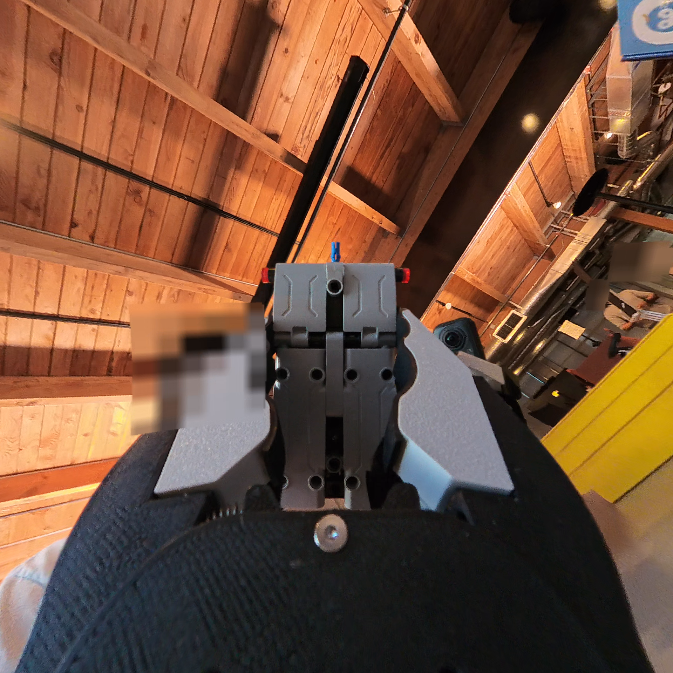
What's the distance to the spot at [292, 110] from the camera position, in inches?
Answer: 90.5
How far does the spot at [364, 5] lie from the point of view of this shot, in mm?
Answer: 2138
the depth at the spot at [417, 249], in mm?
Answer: 3275
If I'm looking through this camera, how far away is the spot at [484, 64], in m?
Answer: 2.903
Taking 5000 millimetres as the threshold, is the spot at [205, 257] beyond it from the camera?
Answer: nope
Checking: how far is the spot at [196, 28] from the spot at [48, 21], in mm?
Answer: 749
